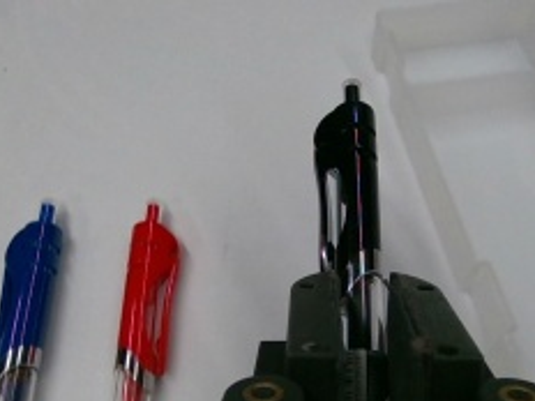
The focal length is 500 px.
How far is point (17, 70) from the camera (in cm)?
20.6
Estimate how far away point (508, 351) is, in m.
0.152
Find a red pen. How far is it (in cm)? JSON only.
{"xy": [153, 259], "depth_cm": 15.9}
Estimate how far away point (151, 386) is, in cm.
14.5
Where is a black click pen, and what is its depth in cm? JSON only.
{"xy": [347, 127], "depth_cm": 11.2}
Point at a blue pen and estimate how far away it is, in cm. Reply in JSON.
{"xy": [31, 254], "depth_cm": 15.8}
